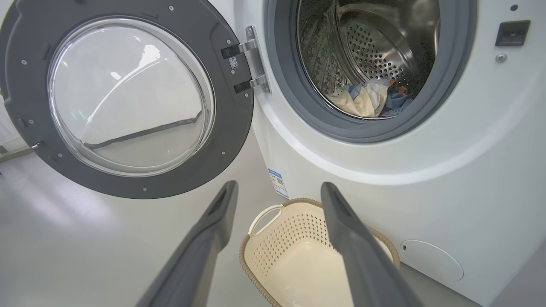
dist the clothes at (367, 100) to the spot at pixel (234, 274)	52.5 cm
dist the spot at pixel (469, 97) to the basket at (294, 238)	46.6 cm
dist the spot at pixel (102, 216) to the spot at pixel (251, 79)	96.2 cm
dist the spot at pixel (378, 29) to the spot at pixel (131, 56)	56.2 cm
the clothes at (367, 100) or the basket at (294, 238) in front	The clothes
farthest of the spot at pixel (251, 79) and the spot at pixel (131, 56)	The spot at pixel (251, 79)
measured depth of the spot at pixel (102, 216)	91.2 cm
